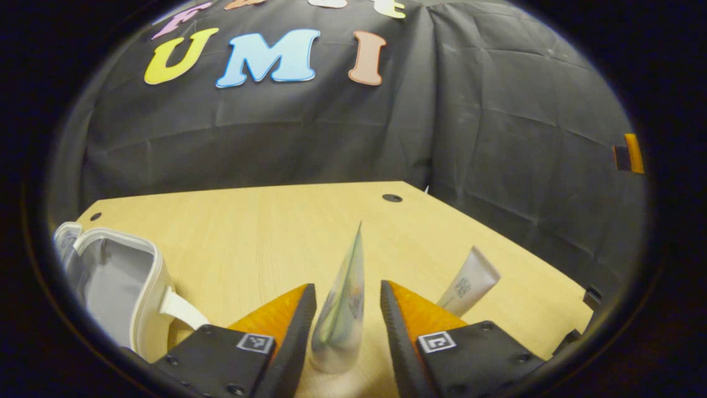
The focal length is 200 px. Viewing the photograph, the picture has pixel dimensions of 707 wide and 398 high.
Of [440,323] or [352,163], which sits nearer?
[440,323]

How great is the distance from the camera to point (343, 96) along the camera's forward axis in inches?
29.27

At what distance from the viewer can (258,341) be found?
2.40 inches

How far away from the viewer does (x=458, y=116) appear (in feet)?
2.509

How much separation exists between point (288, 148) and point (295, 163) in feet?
0.249

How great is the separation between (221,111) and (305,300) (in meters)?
0.818

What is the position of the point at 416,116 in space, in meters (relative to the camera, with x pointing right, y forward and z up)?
(0.312, 0.878, 0.460)

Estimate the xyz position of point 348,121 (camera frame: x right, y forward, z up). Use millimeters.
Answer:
(-18, 793, 373)

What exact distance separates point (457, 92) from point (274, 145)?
86.7cm

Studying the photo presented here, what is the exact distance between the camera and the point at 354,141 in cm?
83.5

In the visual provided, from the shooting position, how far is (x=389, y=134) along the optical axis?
34.68 inches

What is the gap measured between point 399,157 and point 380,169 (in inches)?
4.83

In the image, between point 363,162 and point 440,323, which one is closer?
point 440,323

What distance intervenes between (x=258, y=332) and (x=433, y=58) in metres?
1.230

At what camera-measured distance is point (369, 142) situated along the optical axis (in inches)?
33.92

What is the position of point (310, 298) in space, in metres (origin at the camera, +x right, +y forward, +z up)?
(-0.030, 0.125, -0.081)

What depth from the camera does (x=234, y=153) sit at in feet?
2.171

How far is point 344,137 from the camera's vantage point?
81.3 centimetres

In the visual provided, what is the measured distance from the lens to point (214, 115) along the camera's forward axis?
580mm

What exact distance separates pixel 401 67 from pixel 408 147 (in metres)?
0.482
